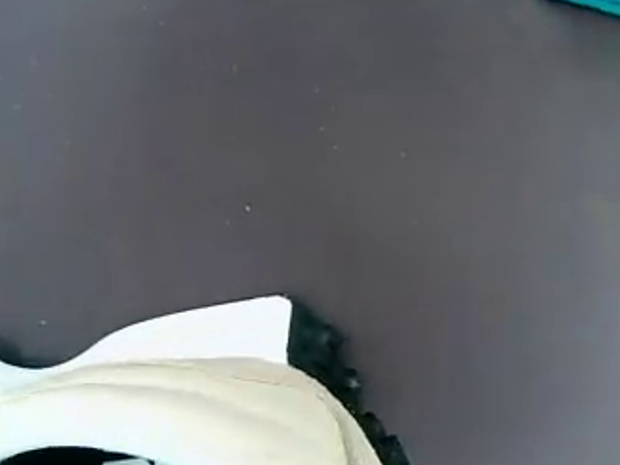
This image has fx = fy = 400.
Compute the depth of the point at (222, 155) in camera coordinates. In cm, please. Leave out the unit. 15.1
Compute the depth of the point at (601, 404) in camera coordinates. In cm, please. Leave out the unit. 14.5
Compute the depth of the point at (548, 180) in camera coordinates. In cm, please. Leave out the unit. 15.2
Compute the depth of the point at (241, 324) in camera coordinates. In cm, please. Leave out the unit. 12.6
